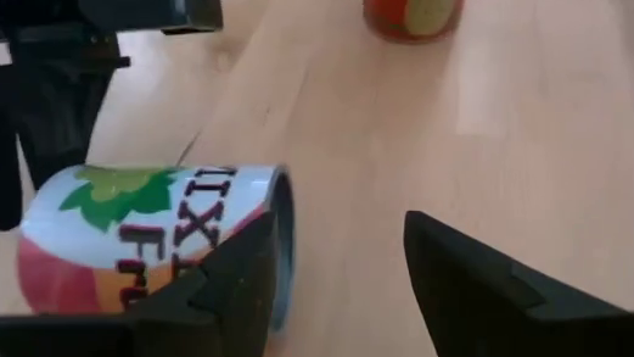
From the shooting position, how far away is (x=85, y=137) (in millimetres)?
165

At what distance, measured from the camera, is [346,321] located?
0.166 meters

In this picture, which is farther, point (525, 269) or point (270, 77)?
point (270, 77)

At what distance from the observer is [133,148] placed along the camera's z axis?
23.0cm

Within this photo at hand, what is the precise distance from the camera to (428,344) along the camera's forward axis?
159 mm

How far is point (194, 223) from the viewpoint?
0.408ft

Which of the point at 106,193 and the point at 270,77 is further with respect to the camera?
the point at 270,77

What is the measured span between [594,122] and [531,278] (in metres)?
0.190

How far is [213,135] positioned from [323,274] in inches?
4.18

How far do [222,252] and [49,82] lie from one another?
0.127m

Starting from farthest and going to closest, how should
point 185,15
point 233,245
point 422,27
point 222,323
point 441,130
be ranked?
1. point 422,27
2. point 441,130
3. point 185,15
4. point 233,245
5. point 222,323

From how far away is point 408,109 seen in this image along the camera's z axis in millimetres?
229

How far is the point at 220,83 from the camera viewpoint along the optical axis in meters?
0.255

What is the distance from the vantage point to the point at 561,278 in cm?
16.8

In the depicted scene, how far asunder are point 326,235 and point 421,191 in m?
0.052

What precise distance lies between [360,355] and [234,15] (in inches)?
9.98

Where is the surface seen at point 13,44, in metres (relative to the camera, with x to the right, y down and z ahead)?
(-0.114, -0.050, 0.144)

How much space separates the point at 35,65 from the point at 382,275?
0.540 feet

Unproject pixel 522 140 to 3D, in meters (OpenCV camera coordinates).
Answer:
(0.109, -0.020, 0.210)

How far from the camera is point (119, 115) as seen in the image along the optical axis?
0.247 m

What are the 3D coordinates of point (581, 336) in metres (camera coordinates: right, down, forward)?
(0.033, 0.020, 0.050)

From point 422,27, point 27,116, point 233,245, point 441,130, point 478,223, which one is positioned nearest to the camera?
point 233,245

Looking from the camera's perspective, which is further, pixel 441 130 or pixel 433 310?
pixel 441 130
